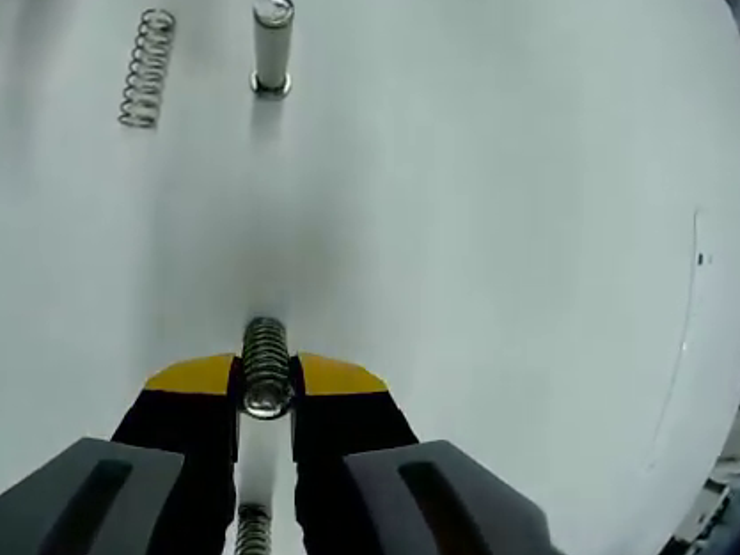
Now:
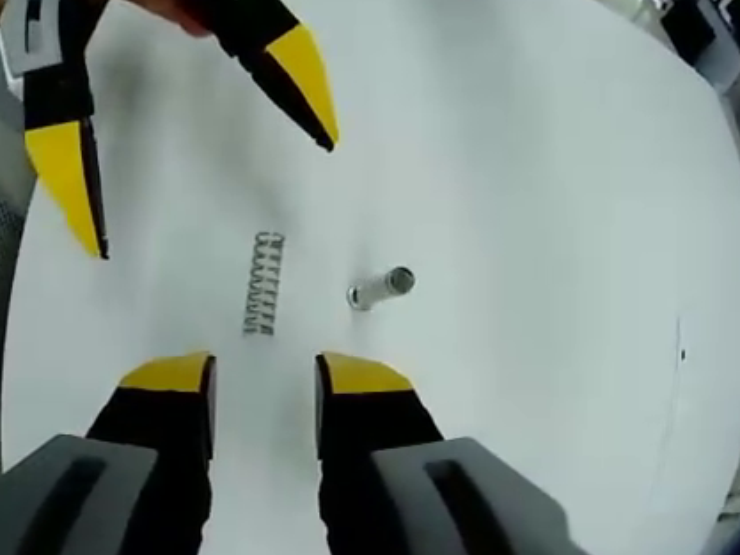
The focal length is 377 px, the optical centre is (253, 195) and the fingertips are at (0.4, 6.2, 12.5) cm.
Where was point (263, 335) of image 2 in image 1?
[143, 129]
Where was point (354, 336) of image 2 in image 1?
[257, 135]
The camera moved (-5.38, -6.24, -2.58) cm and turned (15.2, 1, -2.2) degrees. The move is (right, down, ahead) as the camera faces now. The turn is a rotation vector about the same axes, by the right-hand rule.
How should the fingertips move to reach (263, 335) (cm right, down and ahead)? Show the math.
In image 1: (143, 129)
Lens distortion: small
With the camera's turn undone = (143, 129) rotated by (-15.2, -1, 2.2) degrees = (138, 225)
Parallax in x = 138 - 263 = -125 px
Pixels from centre = 138 - 253 = -115 px
Depth = (focal length * move right - pixels from centre * move ahead) / parallax = (377 * (-5.38) - (-115) * (-2.58)) / (-125) = (-2028.26 - 296.7) / (-125) = -2324.96 / (-125) = 18.6 cm
Right of the camera ≈ 0.5 cm
Down from the camera ≈ 7.3 cm
Offset = (right, down, depth) - fingertips = (0.5, 7.3, 18.6) - (0.4, 6.2, 12.5) = (0.1, 1.1, 6.1) cm
Between the fingers? no
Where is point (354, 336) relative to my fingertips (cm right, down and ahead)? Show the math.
In image 1: (257, 135)
Lens distortion: too large to triangulate
Depth by eye ≈ 18.3 cm
Right of the camera ≈ 5.3 cm
Down from the camera ≈ 7.4 cm
Offset = (right, down, depth) - fingertips = (5.3, 7.4, 18.3) - (0.4, 6.2, 12.5) = (4.9, 1.2, 5.8) cm
Between the fingers? no
